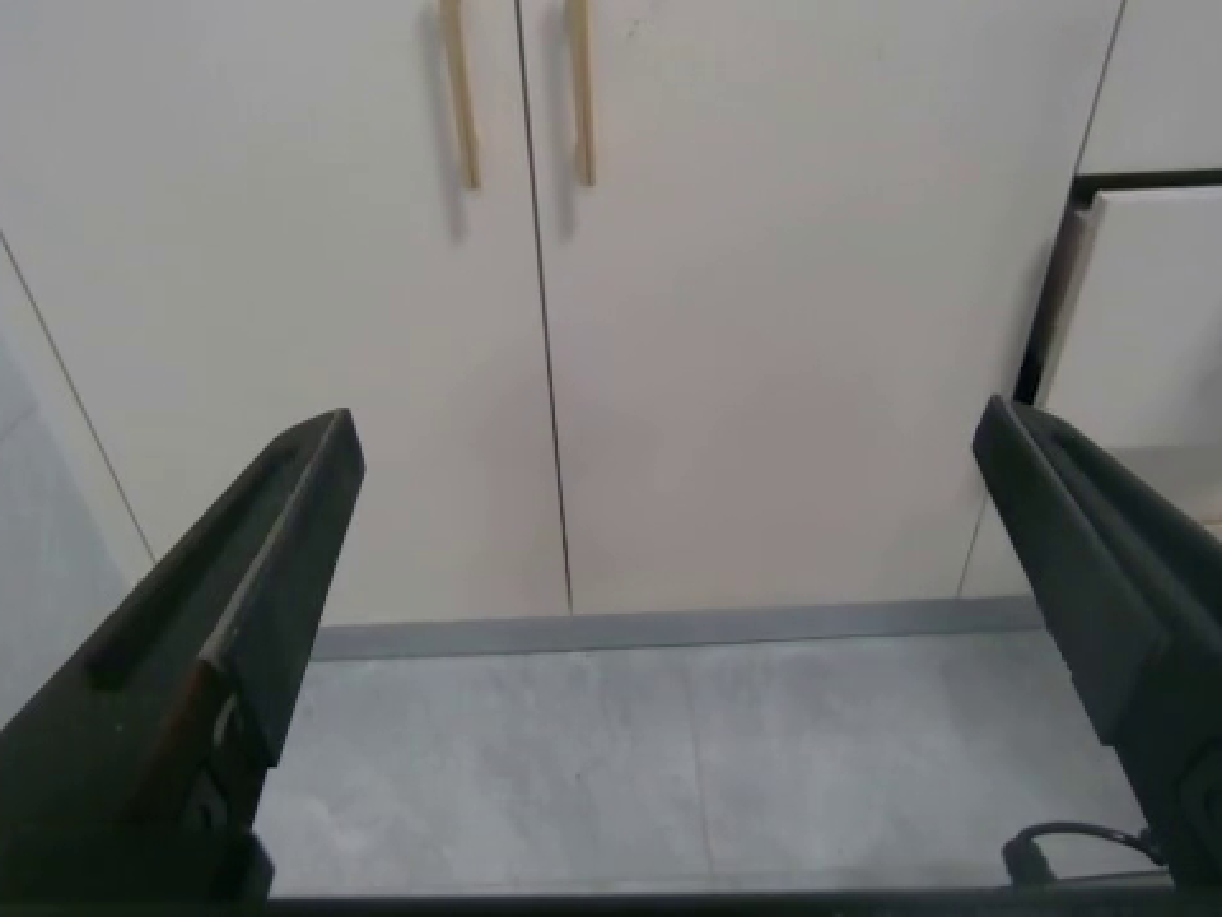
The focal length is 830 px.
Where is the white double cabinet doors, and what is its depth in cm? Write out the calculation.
Location: (767, 304)
Edges: (39, 312), (1029, 312)
Apparent size = 1029 - 39 = 990 px
Actual size: about 77.6 cm
Distance = focal length * actual size / apparent size = 830 * 77.6 / 990 = 65.1 cm
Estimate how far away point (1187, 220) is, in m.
0.634
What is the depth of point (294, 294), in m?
0.625
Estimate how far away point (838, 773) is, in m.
0.843
